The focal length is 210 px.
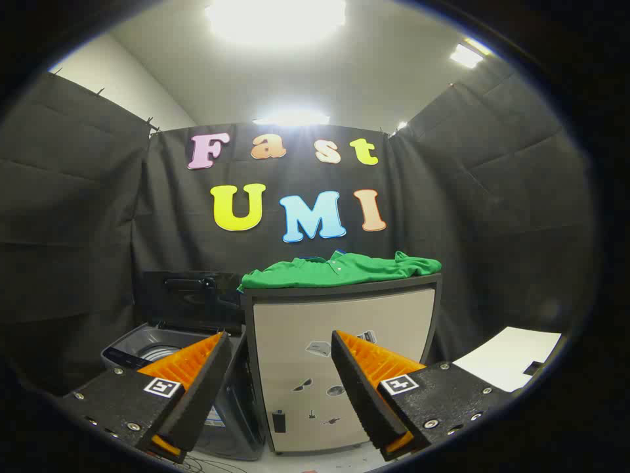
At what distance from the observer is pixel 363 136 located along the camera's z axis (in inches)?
55.10

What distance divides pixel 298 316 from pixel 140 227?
43.46 inches

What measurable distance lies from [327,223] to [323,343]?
90.4cm

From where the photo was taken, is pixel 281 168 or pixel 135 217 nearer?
pixel 135 217

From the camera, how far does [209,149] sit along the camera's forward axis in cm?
120.3

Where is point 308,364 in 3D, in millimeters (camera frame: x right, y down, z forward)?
(-4, 295, 361)

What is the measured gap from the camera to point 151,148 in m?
1.059

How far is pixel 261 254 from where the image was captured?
1.134m

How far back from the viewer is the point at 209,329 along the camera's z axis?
21.44 inches

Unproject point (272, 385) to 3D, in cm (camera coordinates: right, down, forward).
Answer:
(-7.7, 37.0, 35.1)

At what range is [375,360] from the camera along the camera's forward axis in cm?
9.8

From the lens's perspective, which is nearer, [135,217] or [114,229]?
[114,229]

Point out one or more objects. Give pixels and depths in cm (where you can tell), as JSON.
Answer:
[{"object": "washing machine", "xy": [167, 351]}, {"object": "green shirt", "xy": [340, 269]}, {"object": "white sheet", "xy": [508, 358]}, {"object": "cabinet", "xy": [315, 372], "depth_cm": 36.2}]

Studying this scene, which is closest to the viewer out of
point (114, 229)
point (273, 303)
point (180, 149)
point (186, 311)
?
point (273, 303)

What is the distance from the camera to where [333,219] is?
3.982 feet

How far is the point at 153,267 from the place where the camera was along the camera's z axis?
904 mm

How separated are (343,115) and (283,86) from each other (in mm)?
1040

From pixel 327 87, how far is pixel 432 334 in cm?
297.5
